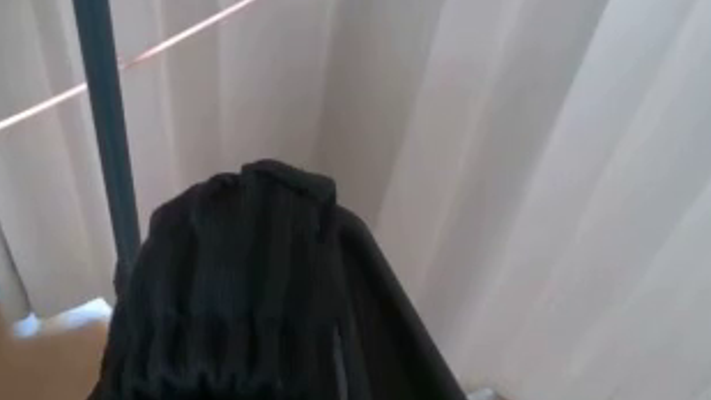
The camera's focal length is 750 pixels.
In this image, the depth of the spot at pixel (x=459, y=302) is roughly 118 centimetres.
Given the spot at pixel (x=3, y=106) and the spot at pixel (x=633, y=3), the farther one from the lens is the spot at pixel (x=3, y=106).
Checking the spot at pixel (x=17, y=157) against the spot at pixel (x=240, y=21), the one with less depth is the spot at pixel (x=240, y=21).
